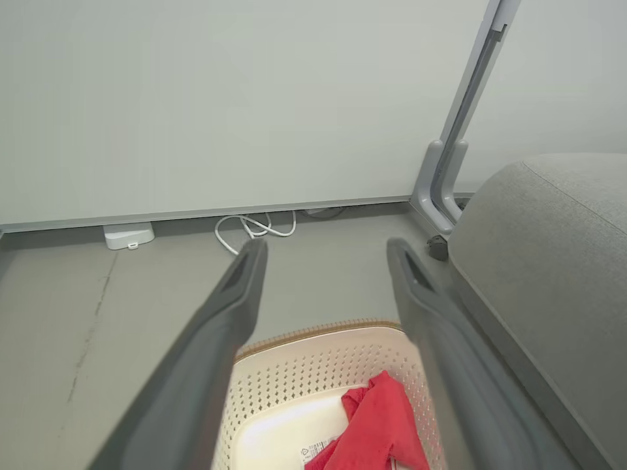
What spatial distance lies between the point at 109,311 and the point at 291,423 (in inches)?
14.84

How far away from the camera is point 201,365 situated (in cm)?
6.8

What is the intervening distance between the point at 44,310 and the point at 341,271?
1.818 feet

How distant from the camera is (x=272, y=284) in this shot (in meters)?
0.675

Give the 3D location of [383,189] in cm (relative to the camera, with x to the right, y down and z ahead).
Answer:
(18.4, -11.8, 81.7)

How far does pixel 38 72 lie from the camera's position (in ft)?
1.579

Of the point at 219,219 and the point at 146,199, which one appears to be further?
the point at 219,219

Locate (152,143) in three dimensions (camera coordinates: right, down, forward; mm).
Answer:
(-290, -167, 595)

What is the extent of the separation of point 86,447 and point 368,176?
2.281 ft

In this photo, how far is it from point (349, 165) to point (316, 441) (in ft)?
1.776

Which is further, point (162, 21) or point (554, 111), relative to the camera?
point (554, 111)

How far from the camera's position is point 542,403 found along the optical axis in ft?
1.462

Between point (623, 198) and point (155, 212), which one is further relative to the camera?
point (155, 212)

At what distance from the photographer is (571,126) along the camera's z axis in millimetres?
834

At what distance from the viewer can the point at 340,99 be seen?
2.069 feet

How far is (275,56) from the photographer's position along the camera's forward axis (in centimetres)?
55.1

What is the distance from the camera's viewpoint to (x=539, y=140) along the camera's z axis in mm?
843

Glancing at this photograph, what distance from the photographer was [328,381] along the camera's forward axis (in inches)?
19.04

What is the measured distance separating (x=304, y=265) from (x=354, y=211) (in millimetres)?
261

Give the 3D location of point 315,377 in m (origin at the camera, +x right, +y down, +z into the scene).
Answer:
(0.005, 0.207, 0.470)

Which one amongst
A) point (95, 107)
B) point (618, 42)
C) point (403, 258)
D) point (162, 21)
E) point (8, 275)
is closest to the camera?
point (403, 258)

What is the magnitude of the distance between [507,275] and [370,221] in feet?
1.421

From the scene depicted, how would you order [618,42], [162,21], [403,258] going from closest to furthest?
[403,258]
[162,21]
[618,42]
